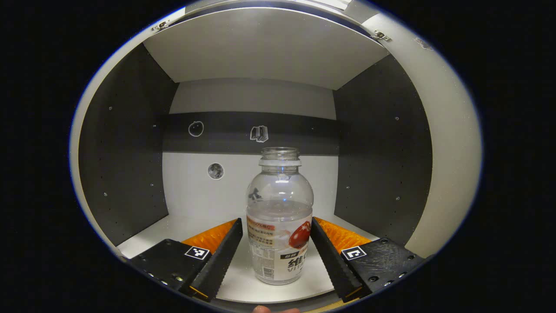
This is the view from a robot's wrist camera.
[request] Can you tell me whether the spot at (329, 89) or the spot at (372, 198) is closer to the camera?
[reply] the spot at (372, 198)
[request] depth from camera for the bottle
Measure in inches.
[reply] 3.7 inches
